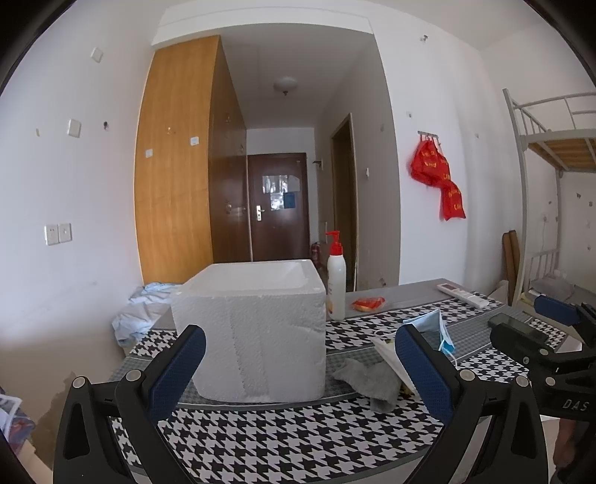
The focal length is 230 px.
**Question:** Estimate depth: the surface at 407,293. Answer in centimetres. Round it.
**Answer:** 62 cm, roughly.

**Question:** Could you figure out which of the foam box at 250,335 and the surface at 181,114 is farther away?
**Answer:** I'd go with the surface at 181,114.

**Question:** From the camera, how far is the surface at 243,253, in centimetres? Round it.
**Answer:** The surface at 243,253 sits about 300 cm away.

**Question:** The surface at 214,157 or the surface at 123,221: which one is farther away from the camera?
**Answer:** That's the surface at 214,157.

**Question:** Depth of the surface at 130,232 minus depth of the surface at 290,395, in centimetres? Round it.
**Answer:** It's 98 cm farther away.

